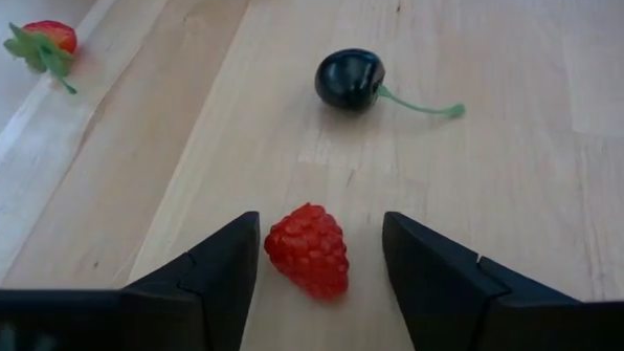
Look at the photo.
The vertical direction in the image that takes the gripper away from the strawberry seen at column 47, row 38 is down.
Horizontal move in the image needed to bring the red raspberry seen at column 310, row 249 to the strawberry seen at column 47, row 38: left.
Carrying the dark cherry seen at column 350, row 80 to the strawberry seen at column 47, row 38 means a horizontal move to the left in the frame.
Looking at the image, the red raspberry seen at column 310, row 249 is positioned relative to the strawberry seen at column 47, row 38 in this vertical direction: down.
